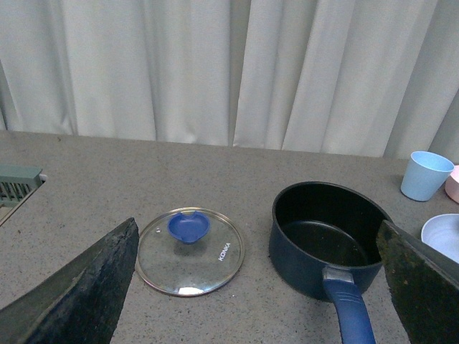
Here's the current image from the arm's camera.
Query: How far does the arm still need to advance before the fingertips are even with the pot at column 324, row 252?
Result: around 25 cm
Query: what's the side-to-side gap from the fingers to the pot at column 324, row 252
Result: 14 cm to the right
